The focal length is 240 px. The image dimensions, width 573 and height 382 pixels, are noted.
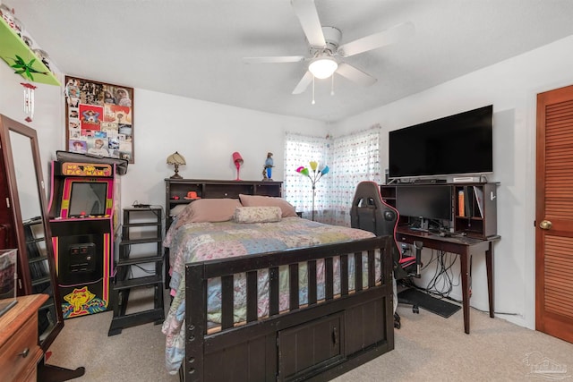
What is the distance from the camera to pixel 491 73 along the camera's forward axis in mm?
2457

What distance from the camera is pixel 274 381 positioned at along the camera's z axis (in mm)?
1422

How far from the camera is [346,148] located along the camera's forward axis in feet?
13.6

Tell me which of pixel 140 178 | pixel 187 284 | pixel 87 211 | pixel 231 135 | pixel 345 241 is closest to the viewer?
pixel 187 284

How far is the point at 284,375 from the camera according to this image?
1.43 metres

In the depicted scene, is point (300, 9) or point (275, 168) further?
point (275, 168)

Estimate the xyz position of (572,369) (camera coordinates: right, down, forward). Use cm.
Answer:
(198, 124, 166)

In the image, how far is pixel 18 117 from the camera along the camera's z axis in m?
1.83

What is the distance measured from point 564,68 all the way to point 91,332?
4.64m

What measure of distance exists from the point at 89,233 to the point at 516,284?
4.21m

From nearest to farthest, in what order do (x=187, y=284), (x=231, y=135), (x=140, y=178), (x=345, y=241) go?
(x=187, y=284), (x=345, y=241), (x=140, y=178), (x=231, y=135)

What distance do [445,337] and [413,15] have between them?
259 cm

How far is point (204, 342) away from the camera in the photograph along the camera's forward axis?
1.25 m

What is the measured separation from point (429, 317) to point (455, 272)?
2.31 feet

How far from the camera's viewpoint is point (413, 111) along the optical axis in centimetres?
320

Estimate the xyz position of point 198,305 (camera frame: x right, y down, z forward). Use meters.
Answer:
(-0.46, 0.59, 1.24)

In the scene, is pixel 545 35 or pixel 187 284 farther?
pixel 545 35

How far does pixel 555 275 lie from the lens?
2.03 metres

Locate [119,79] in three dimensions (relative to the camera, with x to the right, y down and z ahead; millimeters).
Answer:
(-1973, -1322, 2832)

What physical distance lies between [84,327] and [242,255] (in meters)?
1.92

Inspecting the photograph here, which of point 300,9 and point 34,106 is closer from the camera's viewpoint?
point 300,9

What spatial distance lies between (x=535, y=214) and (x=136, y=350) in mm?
3572

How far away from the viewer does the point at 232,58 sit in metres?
2.36
